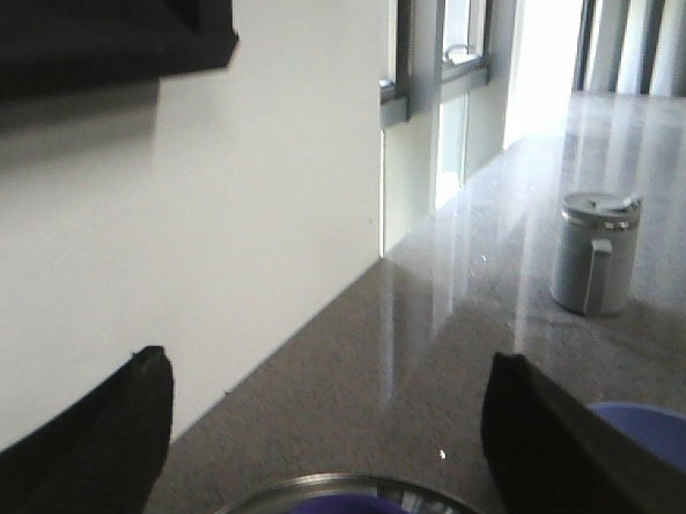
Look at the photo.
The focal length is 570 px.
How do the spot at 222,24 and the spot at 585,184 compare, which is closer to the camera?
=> It's the spot at 222,24.
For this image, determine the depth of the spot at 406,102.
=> Roughly 61.8 inches.
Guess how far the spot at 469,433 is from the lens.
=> The depth is 19.5 inches.
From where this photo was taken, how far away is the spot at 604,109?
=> It's about 71.1 inches away.
